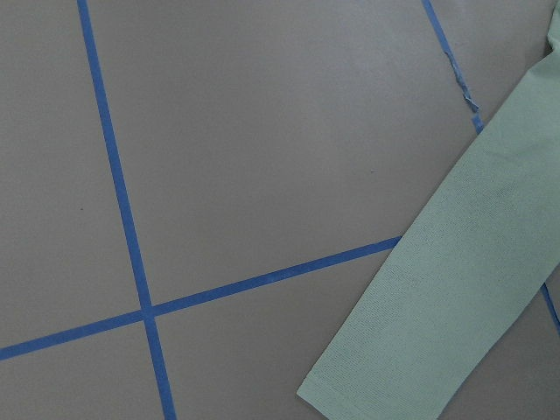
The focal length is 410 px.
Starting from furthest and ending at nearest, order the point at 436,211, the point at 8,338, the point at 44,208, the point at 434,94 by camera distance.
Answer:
the point at 434,94, the point at 436,211, the point at 44,208, the point at 8,338

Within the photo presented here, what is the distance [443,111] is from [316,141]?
0.16m

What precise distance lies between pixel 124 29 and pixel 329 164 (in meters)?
0.27

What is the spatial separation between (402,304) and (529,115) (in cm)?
27.9

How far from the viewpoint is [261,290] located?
0.40 meters

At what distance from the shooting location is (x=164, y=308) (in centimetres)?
38.3

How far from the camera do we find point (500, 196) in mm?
451

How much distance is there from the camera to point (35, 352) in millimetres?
361

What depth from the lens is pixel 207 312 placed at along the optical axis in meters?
0.39

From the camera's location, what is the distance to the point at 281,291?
39.9 centimetres

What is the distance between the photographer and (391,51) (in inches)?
18.90

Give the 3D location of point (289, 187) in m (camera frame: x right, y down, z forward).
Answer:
(0.009, -0.026, 0.425)

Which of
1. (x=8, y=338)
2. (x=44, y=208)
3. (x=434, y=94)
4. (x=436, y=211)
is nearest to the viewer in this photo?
(x=8, y=338)

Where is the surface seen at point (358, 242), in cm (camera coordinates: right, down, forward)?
(8.0, 3.1, 42.0)

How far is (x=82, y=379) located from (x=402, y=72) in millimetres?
461

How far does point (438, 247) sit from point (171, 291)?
0.28m

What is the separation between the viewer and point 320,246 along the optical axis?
16.34 inches

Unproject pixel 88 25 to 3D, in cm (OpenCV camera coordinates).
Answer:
(-20.8, -20.3, 44.1)

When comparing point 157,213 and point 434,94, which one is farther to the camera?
point 434,94

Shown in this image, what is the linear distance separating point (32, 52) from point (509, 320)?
0.57 metres

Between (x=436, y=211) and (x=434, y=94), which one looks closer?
(x=436, y=211)

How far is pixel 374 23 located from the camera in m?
0.49

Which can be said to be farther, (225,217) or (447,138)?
(447,138)
